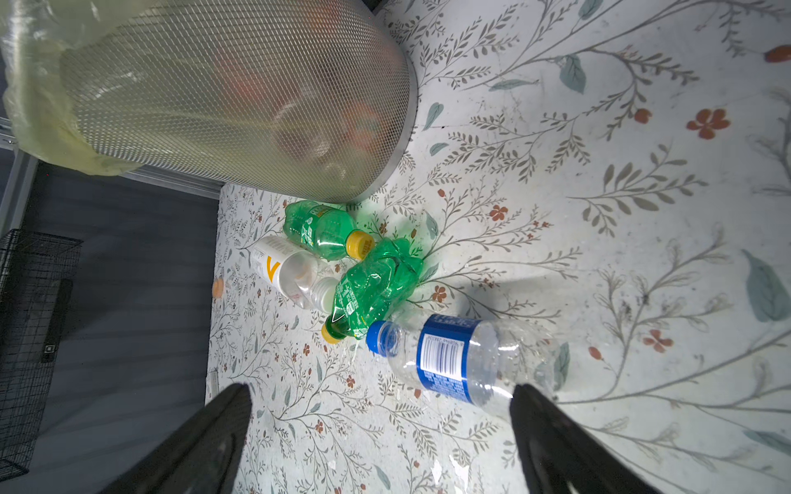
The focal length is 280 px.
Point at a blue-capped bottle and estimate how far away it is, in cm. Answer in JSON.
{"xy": [468, 359], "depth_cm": 18.6}
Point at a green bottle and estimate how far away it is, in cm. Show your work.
Location: (319, 227)
Endpoints: (315, 253), (339, 209)
Span in the image = √((339 - 315)² + (253 - 209)²) = 50 px
Real span ≈ 5.7 cm
Depth = focal length × real span / span in the image = 280 × 5.7 / 50 = 31.9 cm
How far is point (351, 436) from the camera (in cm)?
32.9
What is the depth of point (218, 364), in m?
0.652
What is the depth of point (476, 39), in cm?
28.3
